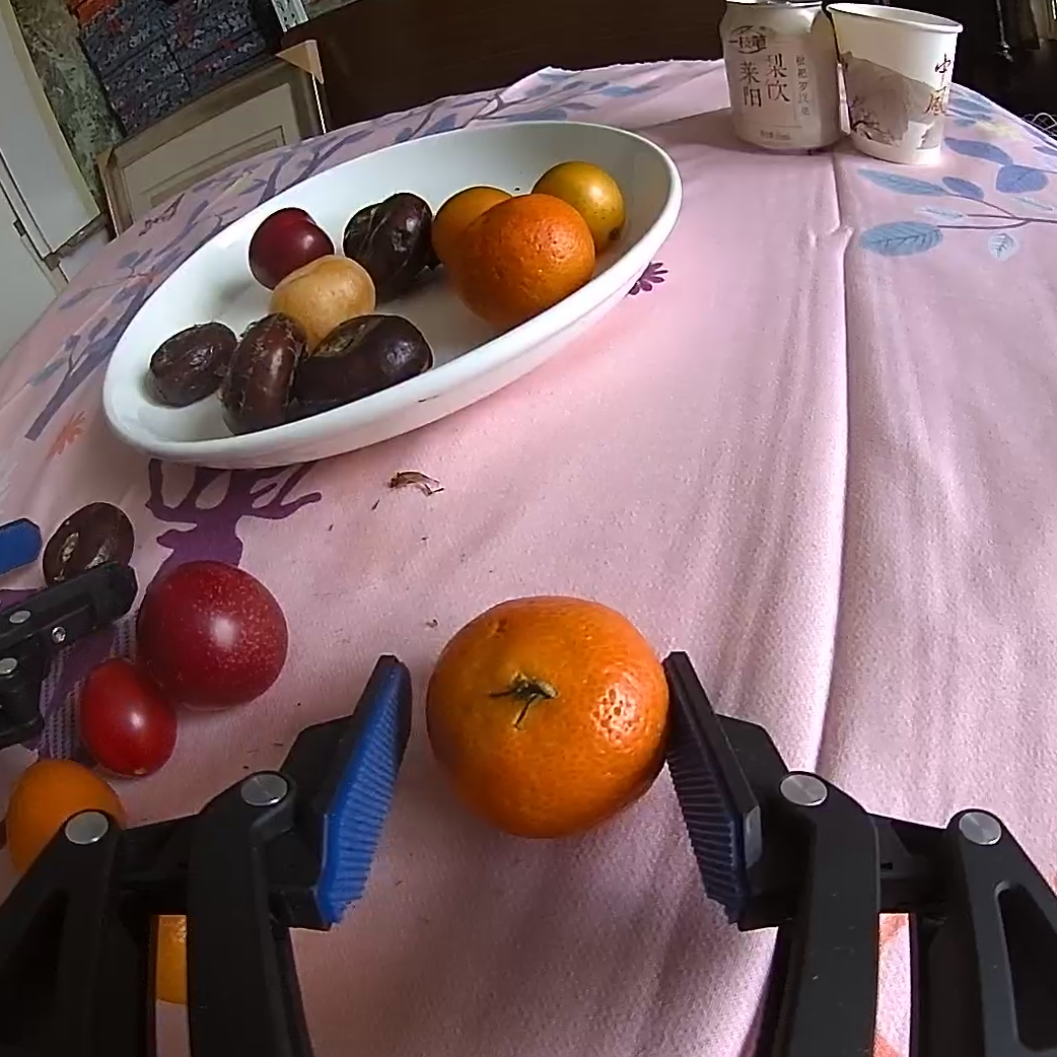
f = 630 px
**Suppose a tracker confused the two and placed the small orange near column 549, row 699 at the paper cup near column 898, row 58's location. In the image, is its error toward the right or left?**
right

**If I flick the paper cup near column 898, row 58 sideways toward whichever left-or-right border of the image is closest, does it go right or left?**
right

**If x-coordinates increased from the right edge toward the left edge, would the small orange near column 549, row 699 have a lower x-coordinate than the cherry tomato near column 126, row 721?**
yes

**Would the cherry tomato near column 126, row 721 lead if the paper cup near column 898, row 58 and the cherry tomato near column 126, row 721 got reeled in toward the camera together?**
yes

**Would the lens need a longer focus distance for the small orange near column 549, row 699 than for the paper cup near column 898, row 58?**
no

